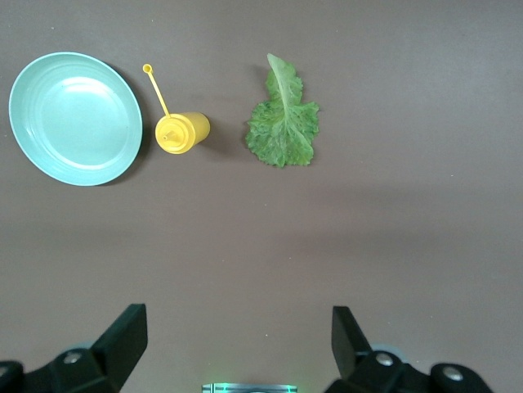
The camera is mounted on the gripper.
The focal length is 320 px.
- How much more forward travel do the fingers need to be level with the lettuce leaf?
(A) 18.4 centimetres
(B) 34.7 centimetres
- B
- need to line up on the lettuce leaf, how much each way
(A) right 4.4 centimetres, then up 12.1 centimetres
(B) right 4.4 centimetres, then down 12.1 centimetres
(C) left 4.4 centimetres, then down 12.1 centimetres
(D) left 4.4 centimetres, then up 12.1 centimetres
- A
